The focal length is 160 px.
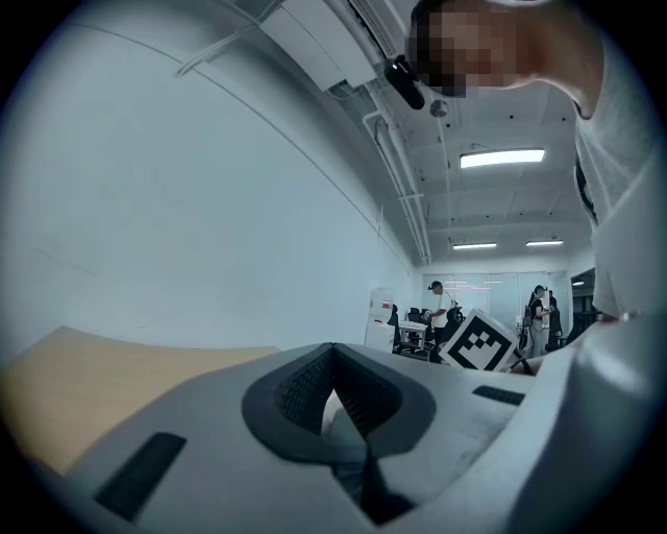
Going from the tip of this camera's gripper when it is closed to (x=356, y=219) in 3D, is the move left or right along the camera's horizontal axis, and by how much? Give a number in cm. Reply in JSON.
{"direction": "right", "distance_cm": 28.0}

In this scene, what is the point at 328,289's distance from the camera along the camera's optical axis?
1355 millimetres

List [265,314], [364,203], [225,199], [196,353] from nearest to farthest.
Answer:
[196,353] → [225,199] → [265,314] → [364,203]

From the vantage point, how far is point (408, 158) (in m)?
1.886

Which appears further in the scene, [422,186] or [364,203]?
[422,186]

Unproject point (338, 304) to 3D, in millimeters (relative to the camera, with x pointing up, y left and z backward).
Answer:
(-356, -50, -1468)

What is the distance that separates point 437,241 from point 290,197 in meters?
5.513

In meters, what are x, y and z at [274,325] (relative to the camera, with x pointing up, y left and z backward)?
(-0.364, 0.357, -0.899)

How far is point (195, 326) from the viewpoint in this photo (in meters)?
0.552

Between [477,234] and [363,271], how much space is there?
15.904 ft

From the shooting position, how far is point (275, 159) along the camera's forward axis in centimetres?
92.9

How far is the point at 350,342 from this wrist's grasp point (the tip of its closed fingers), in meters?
1.725

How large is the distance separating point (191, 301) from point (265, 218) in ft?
1.966

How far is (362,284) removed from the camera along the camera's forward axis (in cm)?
188.5

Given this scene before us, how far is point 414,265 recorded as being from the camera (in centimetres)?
523.9

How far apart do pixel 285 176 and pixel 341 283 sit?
3.404ft

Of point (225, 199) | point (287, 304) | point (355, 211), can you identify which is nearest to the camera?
point (225, 199)

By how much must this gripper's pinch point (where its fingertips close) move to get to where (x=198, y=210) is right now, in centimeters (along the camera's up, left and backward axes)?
(31.9, 63.8, -47.4)

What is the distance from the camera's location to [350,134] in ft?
6.156

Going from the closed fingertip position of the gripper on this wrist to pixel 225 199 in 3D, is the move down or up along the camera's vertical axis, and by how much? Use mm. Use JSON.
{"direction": "up", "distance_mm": 401}

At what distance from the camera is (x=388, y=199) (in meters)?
3.039

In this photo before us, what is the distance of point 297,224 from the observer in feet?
3.584

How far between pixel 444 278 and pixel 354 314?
4.545m

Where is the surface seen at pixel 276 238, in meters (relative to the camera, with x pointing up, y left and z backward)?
(0.178, 0.353, -0.950)

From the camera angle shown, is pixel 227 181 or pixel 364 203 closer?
pixel 227 181

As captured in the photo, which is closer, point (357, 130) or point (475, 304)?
point (357, 130)

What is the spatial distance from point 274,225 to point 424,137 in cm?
291.1
